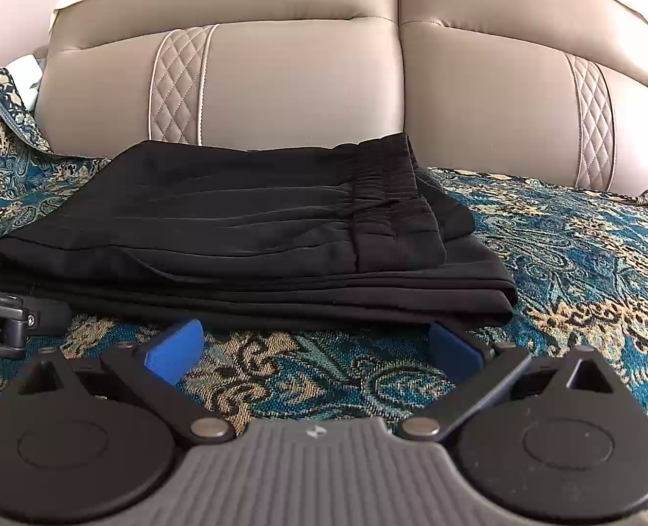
### Guess how far the spot at (x=581, y=359) is from the lens. In cm, please. Tell me briefly.
7.2 centimeters.

### If you measured from the camera, how much farther would the spot at (x=93, y=57) be than the spot at (x=403, y=383) in cm? Tell me briefly.
That's about 32.9 centimeters.

### Estimate the distance between the camera and the spot at (x=145, y=320). In cm, please. Tell me briefly.
That's 16.1 centimeters.

### What's the 3D distance the spot at (x=216, y=37) to the spot at (x=25, y=107) in cm? Tell me briefly.
Roughly 38.6 centimeters in a straight line.

### From where this photo was taken, how far away is the spot at (x=511, y=185) in cm? Tell me briefly.
Estimated at 41.9 centimeters.

